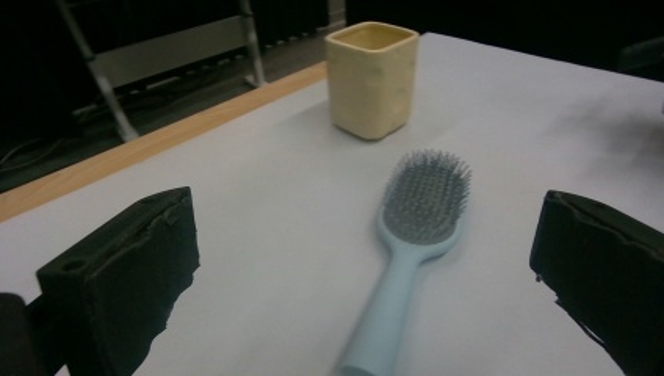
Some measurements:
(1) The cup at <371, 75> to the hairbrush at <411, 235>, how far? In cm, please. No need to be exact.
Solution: That's roughly 18 cm.
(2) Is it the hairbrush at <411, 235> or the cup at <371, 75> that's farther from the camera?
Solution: The farther one is the cup.
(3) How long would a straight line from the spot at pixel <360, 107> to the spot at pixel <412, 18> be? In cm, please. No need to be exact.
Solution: It's about 77 cm.
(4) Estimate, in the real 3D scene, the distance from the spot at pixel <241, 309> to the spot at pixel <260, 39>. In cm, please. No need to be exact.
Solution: They're about 239 cm apart.
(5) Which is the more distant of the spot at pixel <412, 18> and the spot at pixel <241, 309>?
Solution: The spot at pixel <412, 18> sits farther back.
